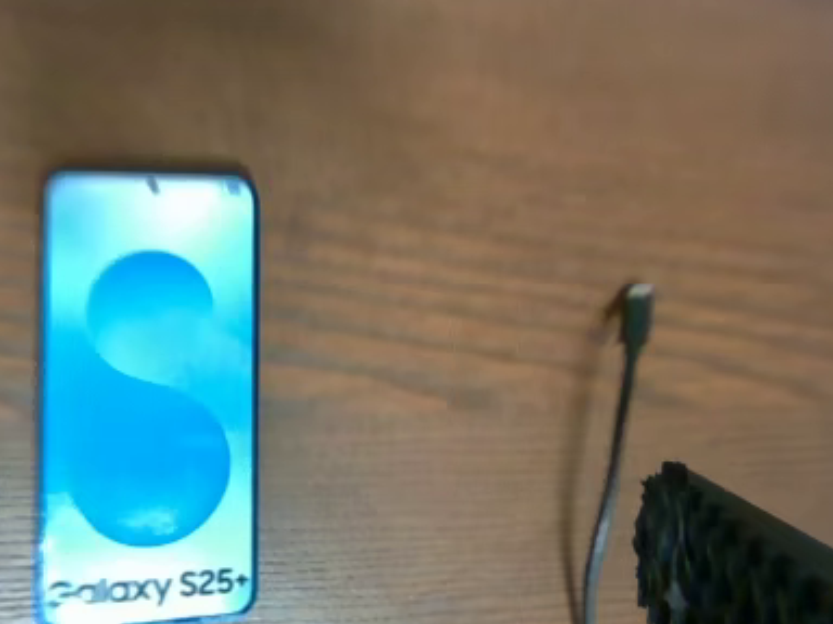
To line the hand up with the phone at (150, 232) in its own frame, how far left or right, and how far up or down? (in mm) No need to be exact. Shift 56 millimetres to the left and 27 millimetres down.
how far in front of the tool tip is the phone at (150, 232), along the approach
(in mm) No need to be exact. The phone is 152 millimetres ahead.
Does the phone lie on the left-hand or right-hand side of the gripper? Left, I think.
